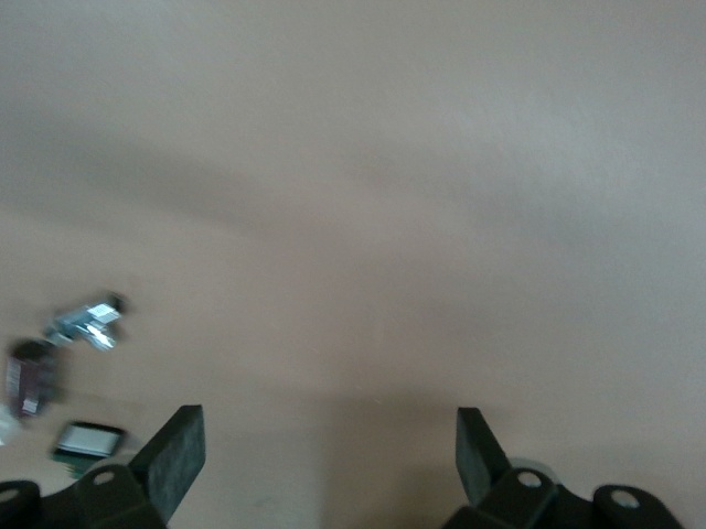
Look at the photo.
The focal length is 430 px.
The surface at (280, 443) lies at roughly 425 mm from the camera.
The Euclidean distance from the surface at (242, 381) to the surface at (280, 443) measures 83 mm.
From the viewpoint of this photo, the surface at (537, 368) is 416 mm away.
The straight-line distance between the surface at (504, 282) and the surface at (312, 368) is 189 mm.
